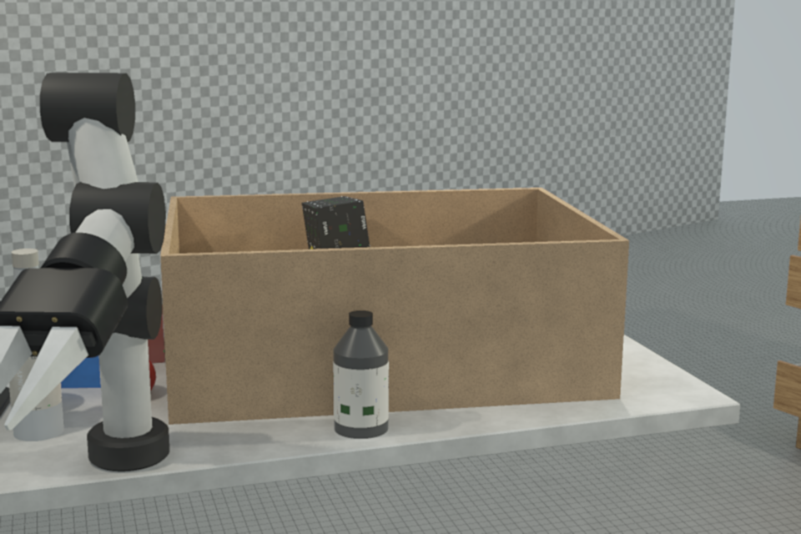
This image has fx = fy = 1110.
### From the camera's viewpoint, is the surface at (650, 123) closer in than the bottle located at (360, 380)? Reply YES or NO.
NO

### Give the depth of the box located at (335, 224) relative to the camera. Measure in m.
1.53 m

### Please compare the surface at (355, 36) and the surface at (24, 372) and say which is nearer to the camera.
The surface at (24, 372)

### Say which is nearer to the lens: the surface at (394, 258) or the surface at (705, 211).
The surface at (394, 258)

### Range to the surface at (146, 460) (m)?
1.28 m

